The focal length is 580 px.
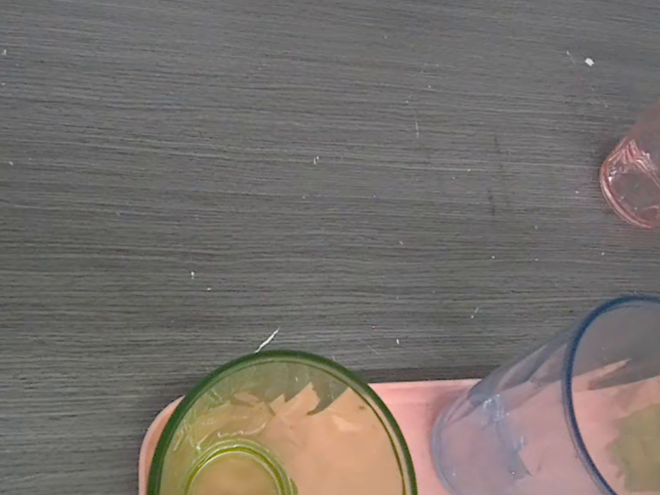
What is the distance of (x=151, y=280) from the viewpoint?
326mm

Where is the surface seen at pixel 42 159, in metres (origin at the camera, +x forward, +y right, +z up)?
(0.335, -0.170, 0.048)

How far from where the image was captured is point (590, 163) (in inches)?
18.07

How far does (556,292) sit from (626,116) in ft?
0.568

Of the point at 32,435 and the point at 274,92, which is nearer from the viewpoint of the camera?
the point at 32,435

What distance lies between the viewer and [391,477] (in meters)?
0.189

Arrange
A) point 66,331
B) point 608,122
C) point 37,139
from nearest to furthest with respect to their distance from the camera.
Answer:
point 66,331
point 37,139
point 608,122

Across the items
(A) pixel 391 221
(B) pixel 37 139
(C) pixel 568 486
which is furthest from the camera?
(A) pixel 391 221

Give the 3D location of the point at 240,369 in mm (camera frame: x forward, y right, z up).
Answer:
(180, -29, -37)

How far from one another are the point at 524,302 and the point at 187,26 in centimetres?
28.8

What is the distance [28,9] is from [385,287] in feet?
0.927

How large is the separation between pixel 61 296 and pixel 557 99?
0.388 metres

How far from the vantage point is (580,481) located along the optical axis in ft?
0.685

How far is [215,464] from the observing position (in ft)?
0.953

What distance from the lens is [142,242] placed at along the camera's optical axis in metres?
0.334

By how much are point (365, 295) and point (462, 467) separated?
4.48 inches

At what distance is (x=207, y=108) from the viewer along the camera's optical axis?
38.2cm

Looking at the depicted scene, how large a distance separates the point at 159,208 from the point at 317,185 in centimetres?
10.3

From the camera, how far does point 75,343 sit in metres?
0.301

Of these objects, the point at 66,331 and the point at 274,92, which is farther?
the point at 274,92

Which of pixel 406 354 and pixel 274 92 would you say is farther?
pixel 274 92

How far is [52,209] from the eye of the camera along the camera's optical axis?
1.068 feet

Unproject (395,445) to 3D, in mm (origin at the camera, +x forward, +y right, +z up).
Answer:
(186, 21, -61)
